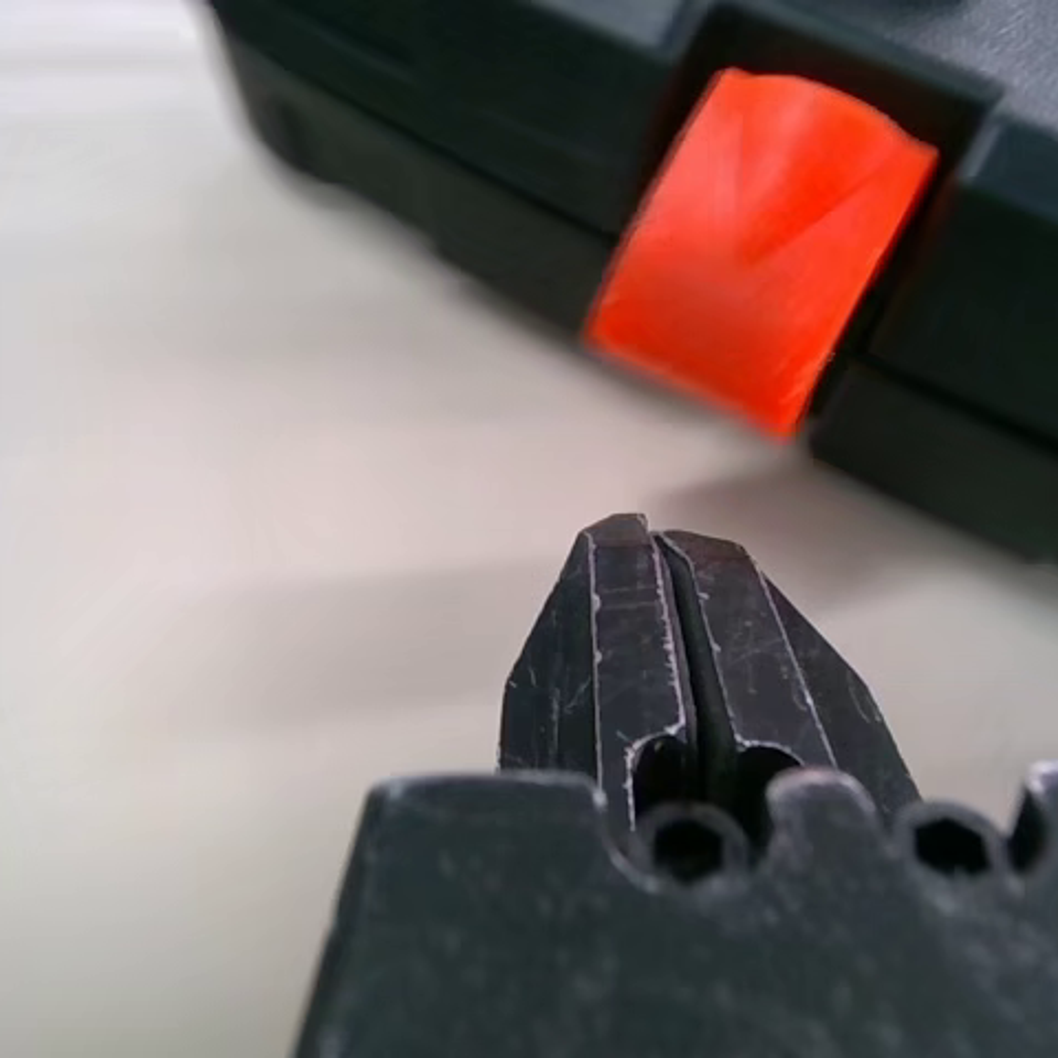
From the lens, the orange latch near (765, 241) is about 9.5 centimeters away.
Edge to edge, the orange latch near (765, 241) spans 2.6 centimeters.
